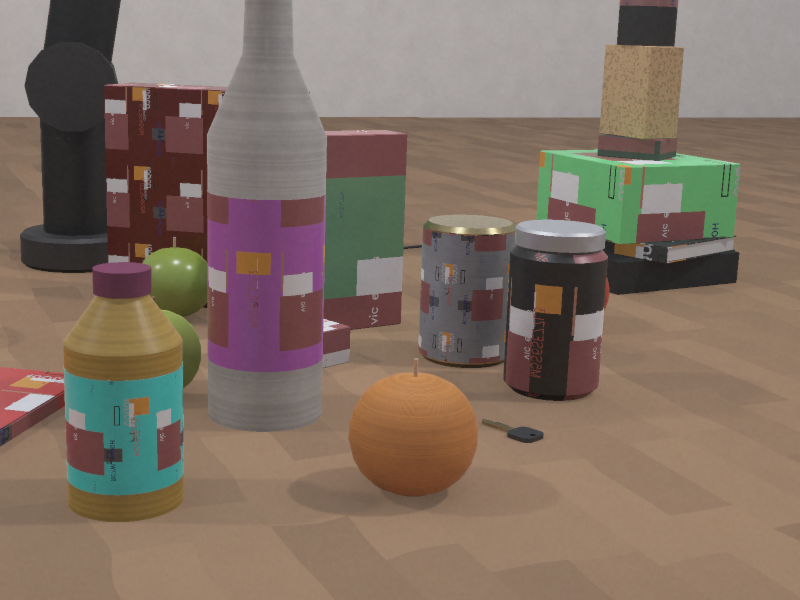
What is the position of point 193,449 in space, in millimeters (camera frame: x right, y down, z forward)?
(-126, 92, 723)

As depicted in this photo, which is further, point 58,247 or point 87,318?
point 58,247

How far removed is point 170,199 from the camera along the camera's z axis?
1.065m

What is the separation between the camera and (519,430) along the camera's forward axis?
2.522 feet

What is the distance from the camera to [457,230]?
89.3cm

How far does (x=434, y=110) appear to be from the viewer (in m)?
3.508

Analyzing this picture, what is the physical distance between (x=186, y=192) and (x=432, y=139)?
5.864ft

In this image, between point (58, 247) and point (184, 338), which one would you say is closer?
point (184, 338)

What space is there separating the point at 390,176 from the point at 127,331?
445mm

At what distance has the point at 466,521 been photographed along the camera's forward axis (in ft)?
2.071

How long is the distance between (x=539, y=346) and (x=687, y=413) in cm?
11.3

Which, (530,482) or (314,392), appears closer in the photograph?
(530,482)

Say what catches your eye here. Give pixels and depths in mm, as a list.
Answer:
- box [364,227]: 1005 mm

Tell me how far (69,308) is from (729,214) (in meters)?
0.678

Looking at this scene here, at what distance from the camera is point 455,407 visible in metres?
0.642

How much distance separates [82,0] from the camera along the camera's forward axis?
1.171 metres

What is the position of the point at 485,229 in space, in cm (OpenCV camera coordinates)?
(6.5, -5.3, 89.4)

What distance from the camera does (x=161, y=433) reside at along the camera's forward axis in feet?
2.019
